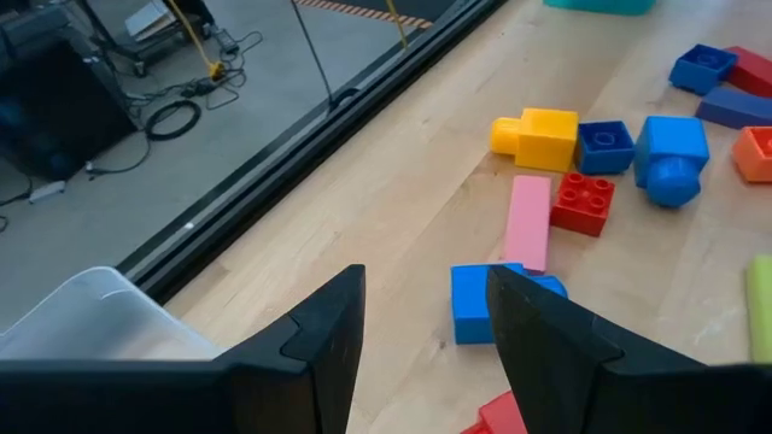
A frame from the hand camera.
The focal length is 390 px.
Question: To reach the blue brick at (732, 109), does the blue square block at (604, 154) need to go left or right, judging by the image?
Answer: right

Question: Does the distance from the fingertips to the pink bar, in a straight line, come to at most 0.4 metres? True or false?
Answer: true

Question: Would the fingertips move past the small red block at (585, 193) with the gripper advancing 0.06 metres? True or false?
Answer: false

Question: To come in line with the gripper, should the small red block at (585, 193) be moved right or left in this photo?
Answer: left

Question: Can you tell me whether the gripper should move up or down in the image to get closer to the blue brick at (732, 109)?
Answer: up

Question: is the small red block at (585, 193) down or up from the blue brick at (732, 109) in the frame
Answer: down

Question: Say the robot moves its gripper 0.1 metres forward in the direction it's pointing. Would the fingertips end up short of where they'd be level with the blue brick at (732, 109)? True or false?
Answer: true

